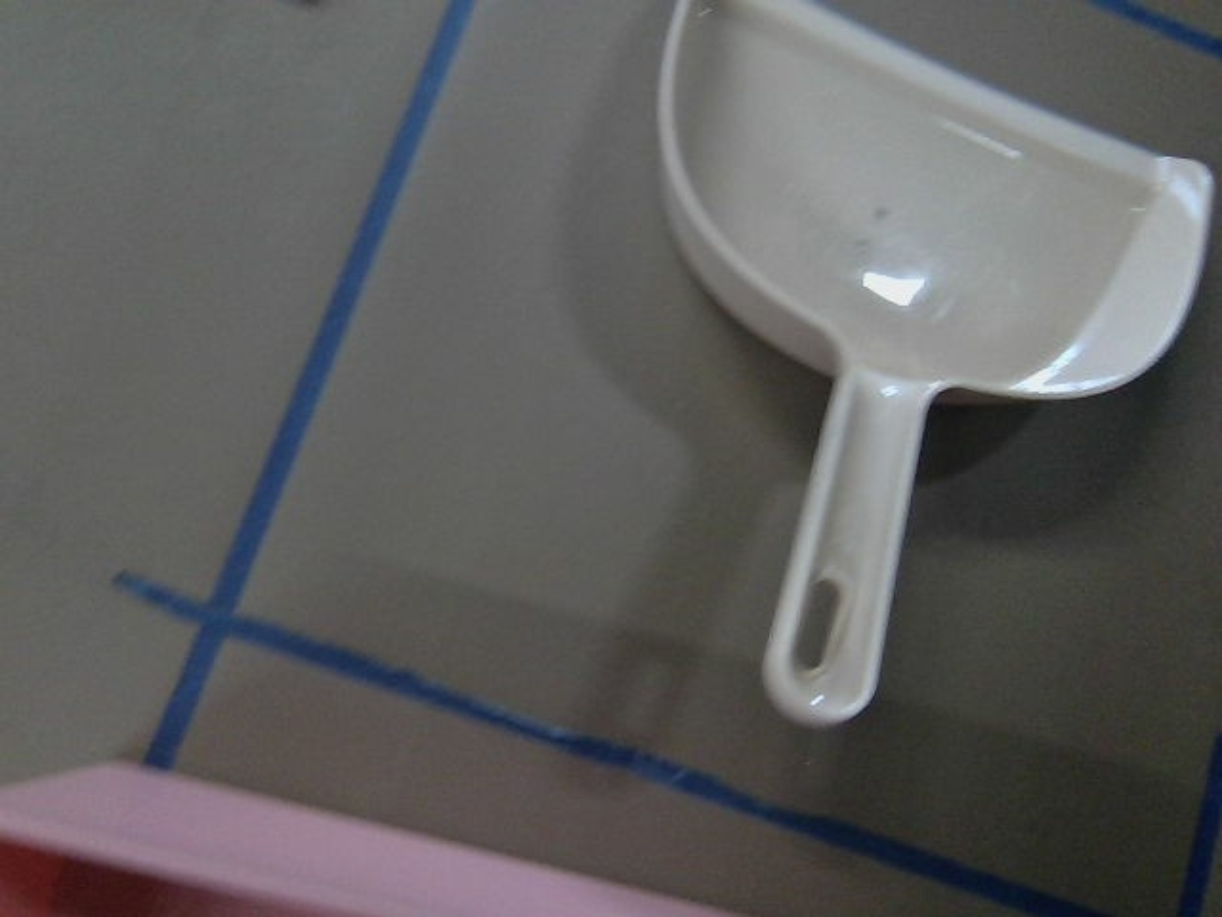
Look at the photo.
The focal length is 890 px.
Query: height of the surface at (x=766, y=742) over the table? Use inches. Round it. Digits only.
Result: 0
